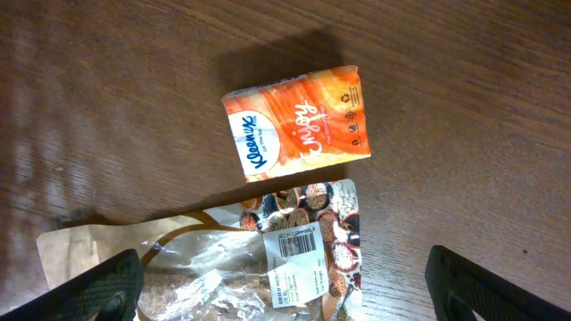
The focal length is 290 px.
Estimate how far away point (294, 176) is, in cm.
19.5
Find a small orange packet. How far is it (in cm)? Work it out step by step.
Pixel: (296, 117)
Endpoints: (234, 138), (363, 109)
Size in the image = sqrt((363 - 234)^2 + (138 - 109)^2) = 132 px
Actual size ≈ 7.2 cm
Distance = focal length * actual size / size in the image = 290 * 7.2 / 132 = 15.8 cm
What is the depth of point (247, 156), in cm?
16.3
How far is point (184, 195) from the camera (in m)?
0.204
